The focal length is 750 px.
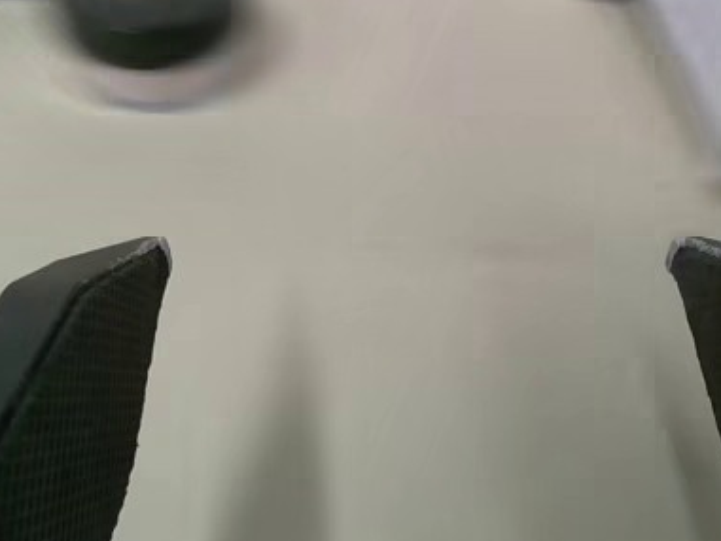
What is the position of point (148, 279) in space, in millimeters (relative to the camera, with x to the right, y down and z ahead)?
(-27, 1, 94)

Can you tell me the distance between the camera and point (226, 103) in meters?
0.199

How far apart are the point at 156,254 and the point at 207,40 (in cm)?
10.3

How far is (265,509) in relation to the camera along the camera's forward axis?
0.454ft

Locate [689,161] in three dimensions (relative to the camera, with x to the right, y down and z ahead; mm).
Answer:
(87, -29, 195)

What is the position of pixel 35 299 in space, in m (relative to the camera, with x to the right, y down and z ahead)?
(-0.032, 0.003, 0.073)

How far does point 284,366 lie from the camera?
155 mm

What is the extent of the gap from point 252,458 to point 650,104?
5.81 inches

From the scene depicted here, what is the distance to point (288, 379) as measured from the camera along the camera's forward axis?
0.153 m

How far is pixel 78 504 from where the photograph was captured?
72 millimetres

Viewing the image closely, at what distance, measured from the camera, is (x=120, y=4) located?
0.599ft

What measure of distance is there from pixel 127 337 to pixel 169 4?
0.410 ft

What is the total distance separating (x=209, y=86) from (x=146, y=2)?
28 millimetres

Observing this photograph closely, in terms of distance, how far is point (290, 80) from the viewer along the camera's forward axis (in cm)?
20.7

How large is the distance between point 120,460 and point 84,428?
1.2 centimetres

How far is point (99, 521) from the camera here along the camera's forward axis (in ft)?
0.254

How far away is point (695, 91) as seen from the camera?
20.8 centimetres
